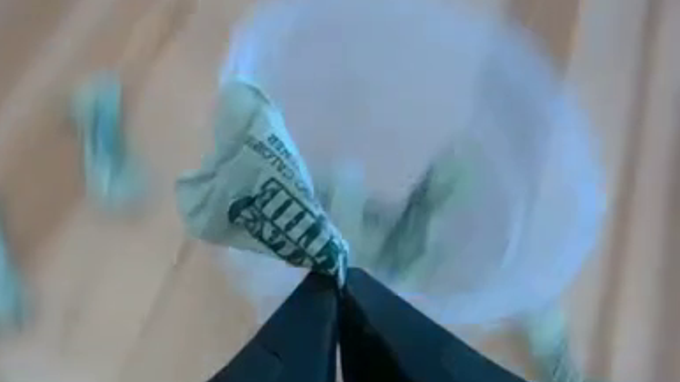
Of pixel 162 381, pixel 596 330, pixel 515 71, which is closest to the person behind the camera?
pixel 162 381

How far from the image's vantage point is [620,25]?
0.32m

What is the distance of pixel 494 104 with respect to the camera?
27.8cm

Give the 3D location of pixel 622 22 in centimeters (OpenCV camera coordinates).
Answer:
(15.2, -9.1, 32.2)

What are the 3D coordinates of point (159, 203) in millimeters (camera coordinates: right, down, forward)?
(-72, 5, 220)

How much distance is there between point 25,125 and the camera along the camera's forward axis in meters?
0.22

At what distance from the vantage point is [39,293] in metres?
0.20

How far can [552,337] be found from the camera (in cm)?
23.9

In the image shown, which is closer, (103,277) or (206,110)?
(103,277)

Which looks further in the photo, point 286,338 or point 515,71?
point 515,71

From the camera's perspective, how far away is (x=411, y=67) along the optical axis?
0.900 ft

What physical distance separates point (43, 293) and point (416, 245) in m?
0.14

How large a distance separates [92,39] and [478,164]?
17.9cm

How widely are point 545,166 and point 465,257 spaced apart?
0.06m

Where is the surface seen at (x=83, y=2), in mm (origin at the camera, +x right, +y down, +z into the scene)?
(-115, -84, 246)

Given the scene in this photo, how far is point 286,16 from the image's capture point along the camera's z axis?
26.8 centimetres

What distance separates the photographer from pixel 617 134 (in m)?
0.29

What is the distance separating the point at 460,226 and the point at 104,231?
0.14 metres

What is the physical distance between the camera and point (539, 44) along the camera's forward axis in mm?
301

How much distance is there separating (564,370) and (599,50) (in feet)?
0.56

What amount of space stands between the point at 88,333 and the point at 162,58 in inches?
4.73

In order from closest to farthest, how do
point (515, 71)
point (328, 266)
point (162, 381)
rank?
1. point (328, 266)
2. point (162, 381)
3. point (515, 71)

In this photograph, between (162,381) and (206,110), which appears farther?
(206,110)
